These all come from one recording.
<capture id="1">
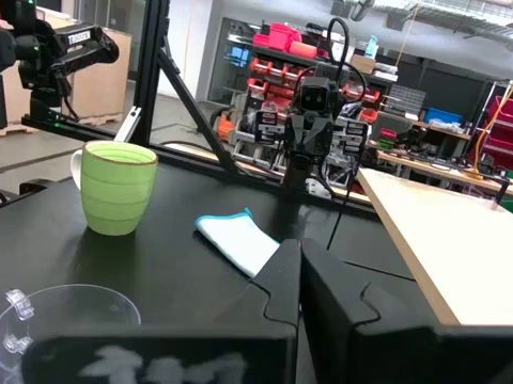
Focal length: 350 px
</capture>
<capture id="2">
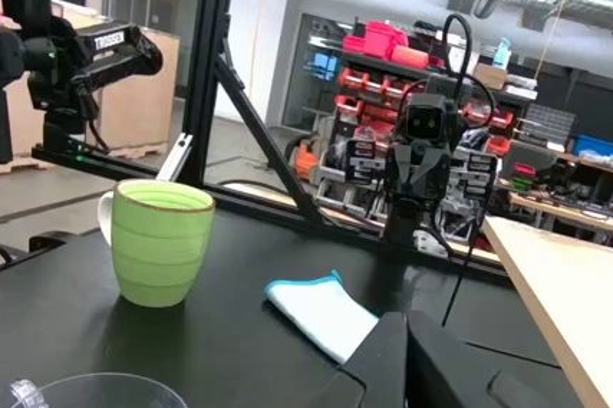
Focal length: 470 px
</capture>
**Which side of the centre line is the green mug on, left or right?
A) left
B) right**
A) left

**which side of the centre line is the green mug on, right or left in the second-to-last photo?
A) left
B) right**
A) left

